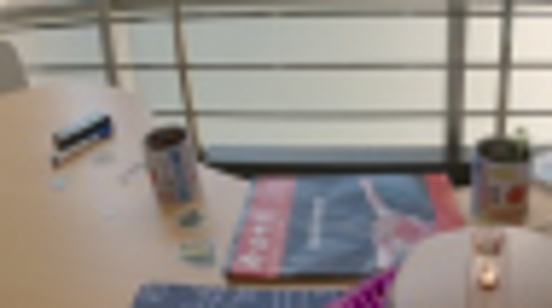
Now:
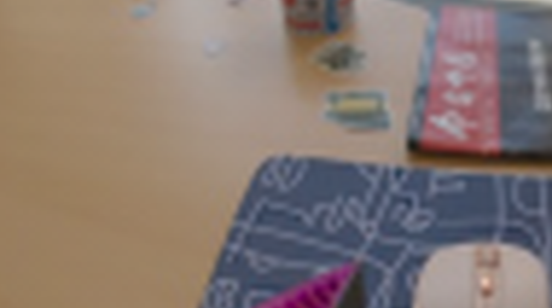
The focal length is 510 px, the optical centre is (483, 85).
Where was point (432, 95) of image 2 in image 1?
[242, 242]
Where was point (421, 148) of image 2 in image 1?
[232, 276]
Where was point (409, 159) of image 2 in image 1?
[225, 282]
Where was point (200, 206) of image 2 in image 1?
out of view
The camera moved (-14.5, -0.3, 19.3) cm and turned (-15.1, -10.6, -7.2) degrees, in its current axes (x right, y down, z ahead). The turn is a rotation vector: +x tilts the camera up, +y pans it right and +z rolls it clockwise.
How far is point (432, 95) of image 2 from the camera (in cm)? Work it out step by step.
In image 1: (242, 242)
Lens distortion: too large to triangulate
Estimated depth ≈ 39.2 cm
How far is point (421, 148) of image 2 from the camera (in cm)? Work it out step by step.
In image 1: (232, 276)
Lens distortion: too large to triangulate
Estimated depth ≈ 34.8 cm
